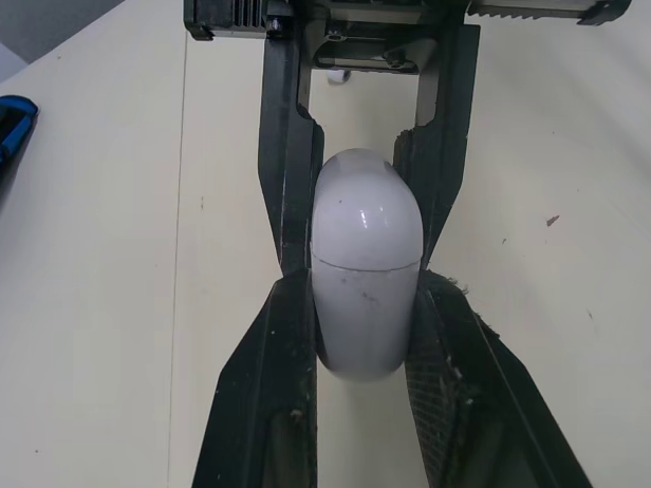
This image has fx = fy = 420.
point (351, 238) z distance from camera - 7.3 cm
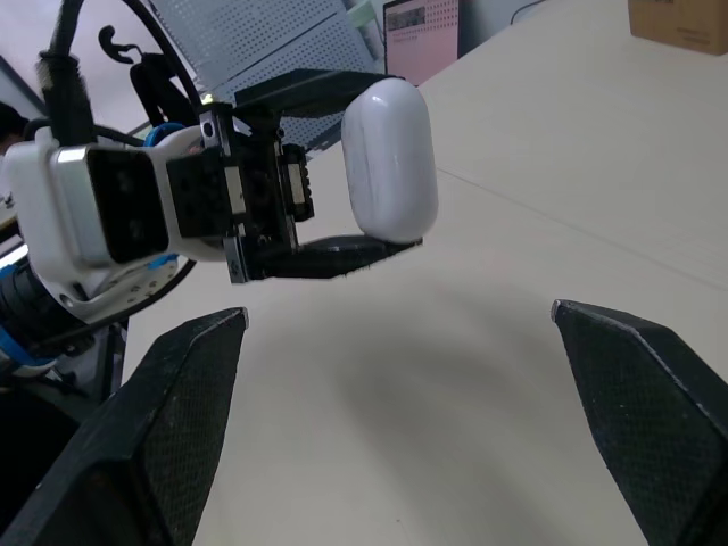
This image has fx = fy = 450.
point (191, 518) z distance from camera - 6.9 cm
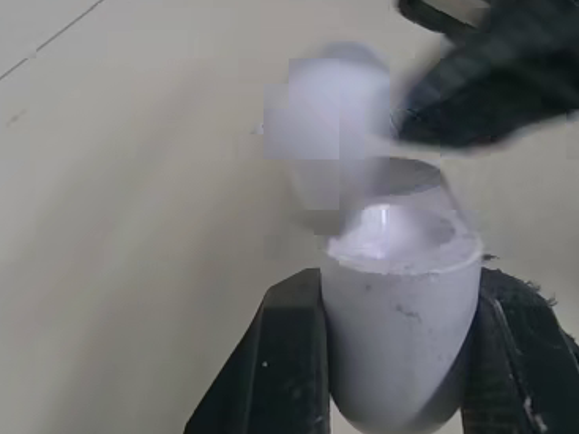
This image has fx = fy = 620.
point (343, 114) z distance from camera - 8.5 cm
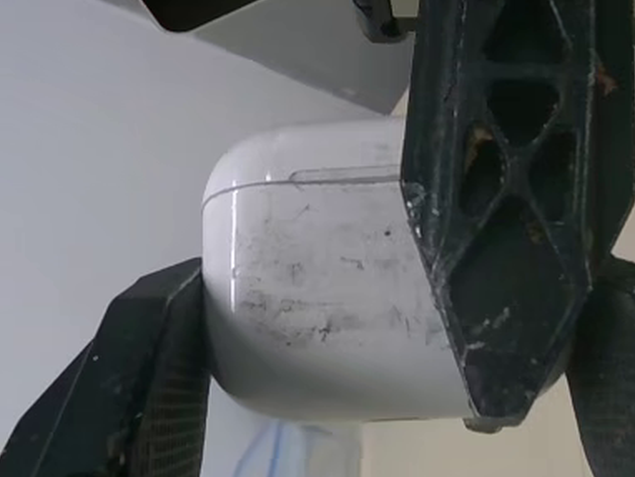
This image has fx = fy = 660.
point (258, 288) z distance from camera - 8.6 cm
